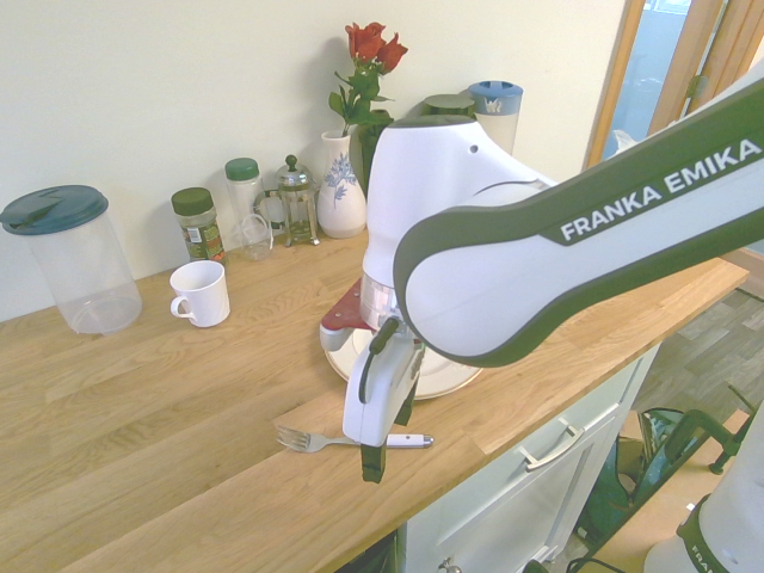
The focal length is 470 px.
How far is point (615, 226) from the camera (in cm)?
22.1
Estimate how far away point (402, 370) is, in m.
0.42
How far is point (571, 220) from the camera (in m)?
0.23
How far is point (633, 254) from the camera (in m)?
0.22
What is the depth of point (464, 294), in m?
0.25
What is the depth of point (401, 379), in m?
0.41
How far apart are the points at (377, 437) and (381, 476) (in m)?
0.12
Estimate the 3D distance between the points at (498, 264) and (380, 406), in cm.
17.5
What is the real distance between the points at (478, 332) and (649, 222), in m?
0.10
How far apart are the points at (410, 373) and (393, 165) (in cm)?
19.7
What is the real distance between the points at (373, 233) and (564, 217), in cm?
17.9
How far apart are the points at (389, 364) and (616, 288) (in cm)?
18.9
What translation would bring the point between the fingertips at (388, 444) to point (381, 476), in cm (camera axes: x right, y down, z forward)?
-0.8, 1.7, -4.6
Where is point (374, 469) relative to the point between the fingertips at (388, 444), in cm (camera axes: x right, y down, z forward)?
-1.5, 0.9, -4.9
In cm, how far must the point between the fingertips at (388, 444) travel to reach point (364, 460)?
5.8
